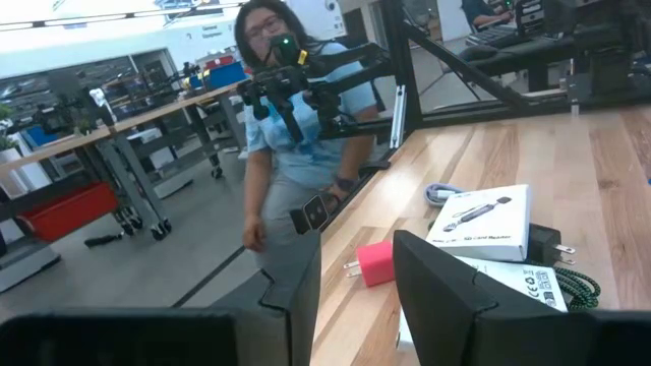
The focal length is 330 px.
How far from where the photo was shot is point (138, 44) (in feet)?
12.468

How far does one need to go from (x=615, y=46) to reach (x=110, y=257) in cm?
315.6

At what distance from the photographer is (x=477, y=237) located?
0.296 metres

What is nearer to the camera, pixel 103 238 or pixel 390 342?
pixel 390 342

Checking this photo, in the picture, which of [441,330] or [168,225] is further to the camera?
[168,225]

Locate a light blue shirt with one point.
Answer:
(267, 134)

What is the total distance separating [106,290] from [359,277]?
2.415m

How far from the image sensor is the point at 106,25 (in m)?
3.643

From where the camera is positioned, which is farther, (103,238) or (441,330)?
(103,238)

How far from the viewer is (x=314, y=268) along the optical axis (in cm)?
8.4

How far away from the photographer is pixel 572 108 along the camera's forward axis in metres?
0.597

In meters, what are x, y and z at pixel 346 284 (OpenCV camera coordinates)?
(0.022, 0.109, 0.363)

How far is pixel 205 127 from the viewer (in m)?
3.388

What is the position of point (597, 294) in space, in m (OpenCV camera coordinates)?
(0.209, 0.084, 0.251)

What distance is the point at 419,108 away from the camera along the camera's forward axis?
77.5 cm

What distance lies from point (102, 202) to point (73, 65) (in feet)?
6.523

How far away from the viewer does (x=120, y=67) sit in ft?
12.437

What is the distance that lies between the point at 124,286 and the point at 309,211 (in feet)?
7.304
